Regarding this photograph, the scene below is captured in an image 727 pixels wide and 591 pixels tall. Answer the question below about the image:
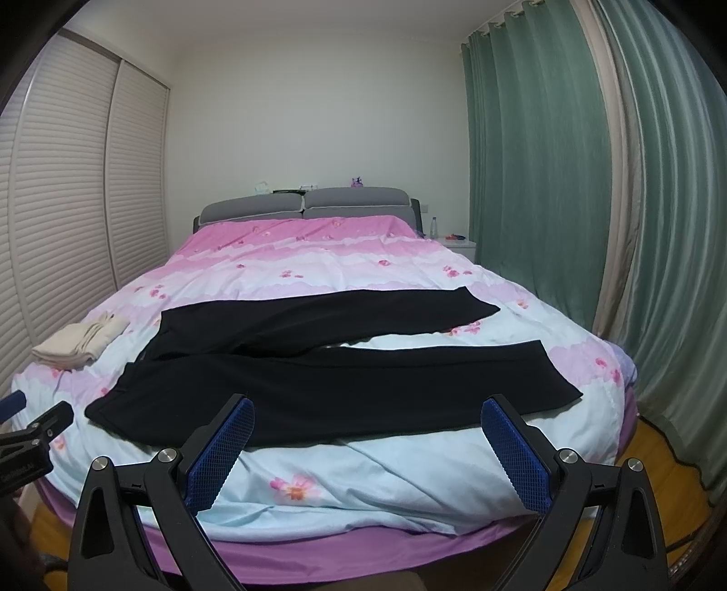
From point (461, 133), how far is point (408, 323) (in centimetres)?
244.3

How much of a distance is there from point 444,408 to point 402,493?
158 millimetres

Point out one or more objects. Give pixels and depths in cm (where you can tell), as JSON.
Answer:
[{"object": "pants", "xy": [318, 382], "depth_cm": 47.3}, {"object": "white nightstand", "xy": [461, 248]}, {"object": "small bottle", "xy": [434, 226], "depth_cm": 253.4}]

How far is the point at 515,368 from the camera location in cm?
48.6

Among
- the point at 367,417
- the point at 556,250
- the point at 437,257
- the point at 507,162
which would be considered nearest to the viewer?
the point at 367,417

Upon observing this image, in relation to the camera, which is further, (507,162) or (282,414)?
(507,162)

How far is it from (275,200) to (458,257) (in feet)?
5.317

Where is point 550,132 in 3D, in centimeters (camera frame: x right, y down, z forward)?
(119.2, -116.0, 122.5)

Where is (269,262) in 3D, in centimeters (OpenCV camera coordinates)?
(-38.9, -20.7, 108.4)

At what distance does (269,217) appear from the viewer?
2009mm

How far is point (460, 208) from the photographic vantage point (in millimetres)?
2488

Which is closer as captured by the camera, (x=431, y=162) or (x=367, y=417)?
(x=367, y=417)

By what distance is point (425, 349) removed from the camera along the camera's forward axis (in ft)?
1.818

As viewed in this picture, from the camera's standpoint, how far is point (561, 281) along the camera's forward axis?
4.733 feet

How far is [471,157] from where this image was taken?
2.225 m

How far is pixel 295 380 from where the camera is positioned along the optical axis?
1.560ft

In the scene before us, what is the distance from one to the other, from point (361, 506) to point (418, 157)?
263.7cm

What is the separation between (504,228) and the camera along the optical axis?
190.9cm
